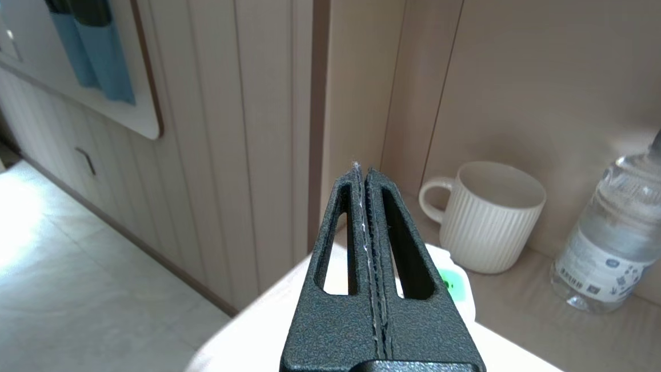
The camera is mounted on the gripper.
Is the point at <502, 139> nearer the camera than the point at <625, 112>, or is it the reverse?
The point at <625, 112>.
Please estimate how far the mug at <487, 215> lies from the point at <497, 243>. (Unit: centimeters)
3.0 cm.
